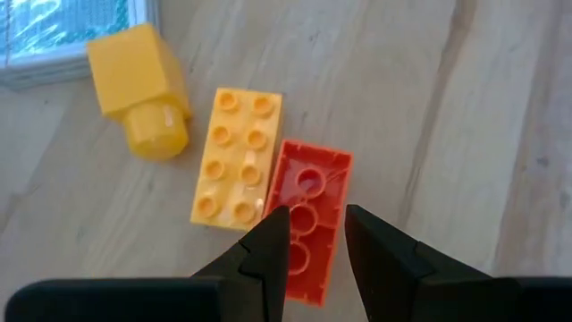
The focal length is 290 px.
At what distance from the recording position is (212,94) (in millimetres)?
159

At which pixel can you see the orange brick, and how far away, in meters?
[238,154], 0.131 meters

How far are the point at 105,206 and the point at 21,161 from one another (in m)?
0.055

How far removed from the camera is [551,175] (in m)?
0.144

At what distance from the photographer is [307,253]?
0.108 meters

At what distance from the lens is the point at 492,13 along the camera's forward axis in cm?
16.3

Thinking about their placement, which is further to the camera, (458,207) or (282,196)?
(458,207)

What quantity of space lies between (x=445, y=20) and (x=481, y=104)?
53mm

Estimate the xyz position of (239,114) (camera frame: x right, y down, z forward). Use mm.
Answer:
(-23, -23, 135)

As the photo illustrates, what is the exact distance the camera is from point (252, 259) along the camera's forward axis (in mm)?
65

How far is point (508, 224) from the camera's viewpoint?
5.50 inches

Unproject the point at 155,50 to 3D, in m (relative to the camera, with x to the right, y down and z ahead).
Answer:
(-0.061, -0.052, 0.131)

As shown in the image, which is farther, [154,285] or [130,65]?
[130,65]

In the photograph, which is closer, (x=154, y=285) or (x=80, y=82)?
(x=154, y=285)

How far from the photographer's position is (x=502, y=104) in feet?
0.498

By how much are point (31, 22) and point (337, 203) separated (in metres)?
0.183

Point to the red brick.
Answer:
[307, 217]

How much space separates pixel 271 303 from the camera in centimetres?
6.7
